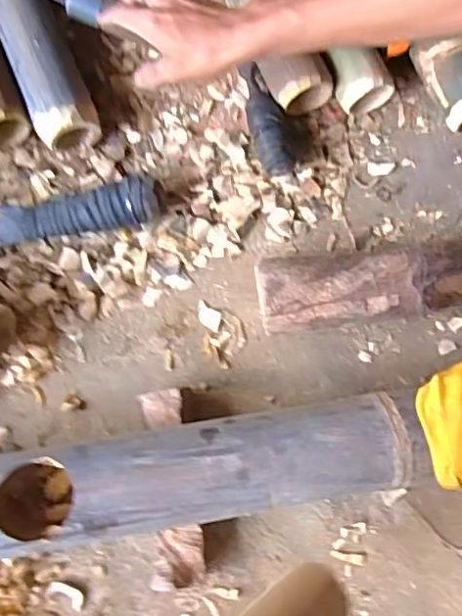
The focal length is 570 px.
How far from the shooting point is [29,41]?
53.5 cm

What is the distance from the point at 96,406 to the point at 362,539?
271mm

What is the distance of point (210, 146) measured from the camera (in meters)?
0.580

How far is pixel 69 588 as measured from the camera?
0.516 m

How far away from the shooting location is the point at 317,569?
415 mm

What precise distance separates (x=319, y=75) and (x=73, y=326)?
33.5 cm

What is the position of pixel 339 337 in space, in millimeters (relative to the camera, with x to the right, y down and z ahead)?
(105, 27, 549)

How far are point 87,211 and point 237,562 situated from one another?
0.350 metres

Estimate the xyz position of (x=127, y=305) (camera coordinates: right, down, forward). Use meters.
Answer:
(-0.101, -0.004, 0.564)

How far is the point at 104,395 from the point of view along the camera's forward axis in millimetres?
548

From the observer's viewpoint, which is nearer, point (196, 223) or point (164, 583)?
point (164, 583)

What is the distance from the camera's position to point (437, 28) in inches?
14.41

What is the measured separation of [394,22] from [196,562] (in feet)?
1.459

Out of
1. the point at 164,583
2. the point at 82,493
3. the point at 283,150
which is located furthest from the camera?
the point at 283,150

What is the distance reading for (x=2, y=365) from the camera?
54.5cm

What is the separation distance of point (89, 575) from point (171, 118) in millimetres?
442

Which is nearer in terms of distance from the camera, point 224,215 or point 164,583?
point 164,583

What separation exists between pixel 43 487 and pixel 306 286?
0.270m

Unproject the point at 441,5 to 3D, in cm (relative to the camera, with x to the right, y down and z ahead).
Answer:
(13.4, -19.3, 35.1)

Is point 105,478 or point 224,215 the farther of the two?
point 224,215

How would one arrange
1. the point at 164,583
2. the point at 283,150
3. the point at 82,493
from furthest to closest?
the point at 283,150
the point at 164,583
the point at 82,493

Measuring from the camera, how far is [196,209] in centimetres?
56.9

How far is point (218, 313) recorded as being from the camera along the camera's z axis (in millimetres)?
556
